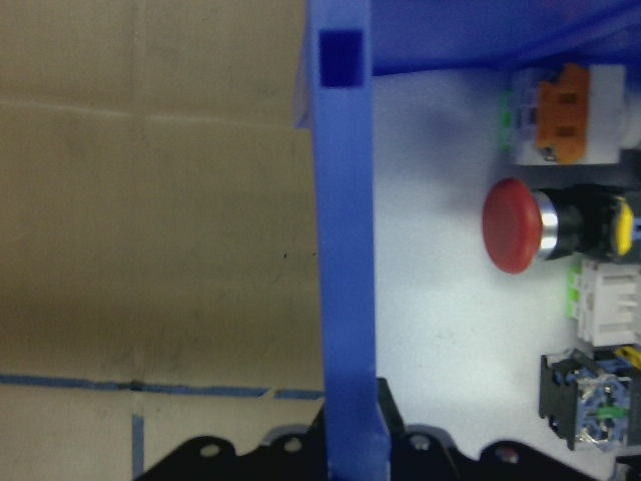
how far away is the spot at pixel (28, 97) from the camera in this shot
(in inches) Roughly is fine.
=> About 14 in from the camera.
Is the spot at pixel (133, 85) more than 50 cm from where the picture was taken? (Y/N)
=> N
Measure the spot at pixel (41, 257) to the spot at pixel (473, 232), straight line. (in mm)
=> About 344 mm apart.
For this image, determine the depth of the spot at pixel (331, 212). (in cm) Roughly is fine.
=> Around 9 cm.
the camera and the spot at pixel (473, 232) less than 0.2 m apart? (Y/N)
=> N
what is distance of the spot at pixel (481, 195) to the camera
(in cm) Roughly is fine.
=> Roughly 33 cm from the viewpoint.
